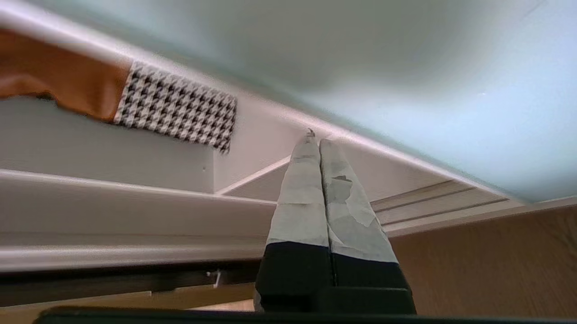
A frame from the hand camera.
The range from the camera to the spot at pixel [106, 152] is 493 millimetres.
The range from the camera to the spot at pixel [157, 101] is 492 millimetres.
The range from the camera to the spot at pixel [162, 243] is 532 millimetres.
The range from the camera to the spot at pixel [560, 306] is 583 millimetres.
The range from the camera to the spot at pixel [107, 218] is 487 millimetres.
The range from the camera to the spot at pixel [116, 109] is 475 millimetres.
